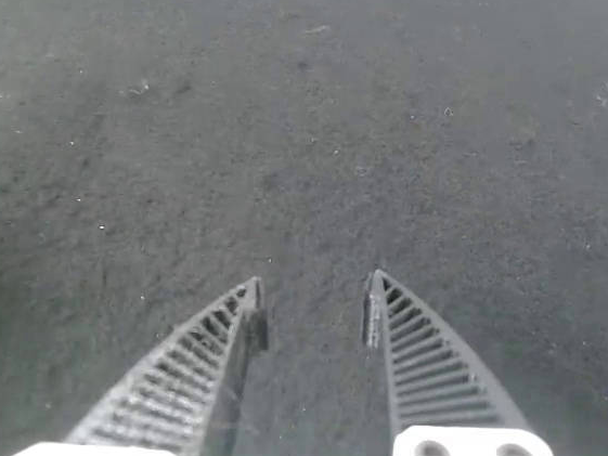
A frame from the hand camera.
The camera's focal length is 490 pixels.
### Which object, pixel (x=429, y=171) or pixel (x=369, y=362), has more distance to the camera?
pixel (x=429, y=171)

### how far away is pixel (x=94, y=203) from the camera in this shot
Use centimetres. Number only.
24.6

### Identify whichever of pixel (x=12, y=86) and pixel (x=518, y=342) lies farther from the camera.
pixel (x=12, y=86)

